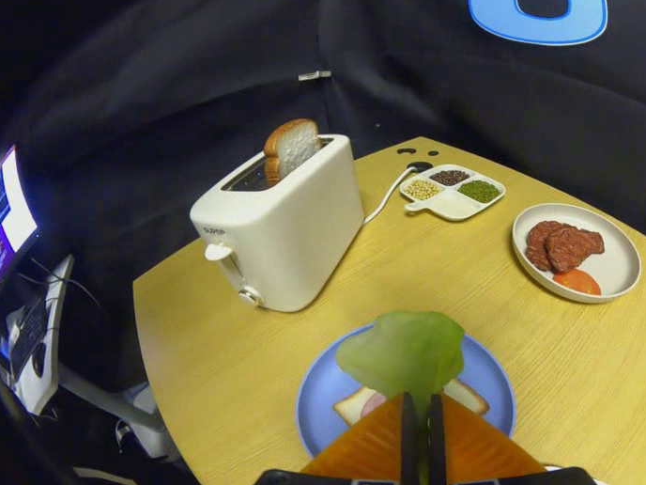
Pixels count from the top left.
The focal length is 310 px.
Range to the bread slice at pixel (289,148) in inches? No need to be exact. Reply in plain English. Answer: Approximately 13 in.
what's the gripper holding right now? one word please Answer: lettuce
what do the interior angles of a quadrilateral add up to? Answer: 360 degrees
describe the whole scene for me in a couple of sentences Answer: a gripper with orange fingers is holding a green leaf over a blue plate with bread on it, on a light wooden table. a white toaster with a slice of bread sticking out stands nearby, along with a divided dish of beans or grains and a white bowl with brown meat-like pieces and a red slice. dark fabric hangs behind the table, and part of a screen and a keyboard show at the left.
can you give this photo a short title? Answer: robot gripper making a sandwich
